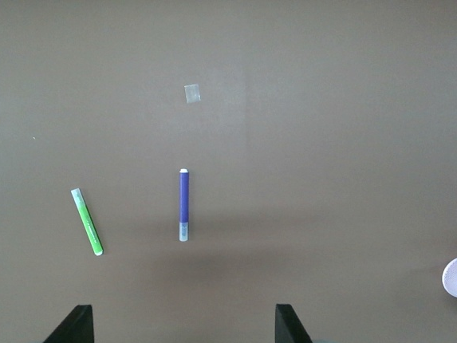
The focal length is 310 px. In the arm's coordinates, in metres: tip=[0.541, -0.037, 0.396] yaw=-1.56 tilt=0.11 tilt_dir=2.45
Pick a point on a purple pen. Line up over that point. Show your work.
Purple pen: pixel (184, 175)
Spot straight below the gripper: (214, 190)
Gap right in the picture ≈ -0.053 m
Gap up in the picture ≈ 0.030 m
Picture right, in the arm's axes = (cos(yaw), sin(yaw)) = (cos(-1.56), sin(-1.56)) = (0.011, -1.000)
Picture up, in the arm's axes = (-sin(yaw), cos(yaw)) = (1.000, 0.011)
Move = gap right × picture right + gap up × picture up = -0.053 × (0.011, -1.000) + 0.030 × (1.000, 0.011) = (0.029, 0.053) m
Target = tip + move = (0.541, -0.037) + (0.029, 0.053) = (0.570, 0.016) m
Distance to move = √(0.029² + 0.053²) = 0.060 m
Lined up already (within 0.02 m)? 0.060 ≥ 0.02, so no
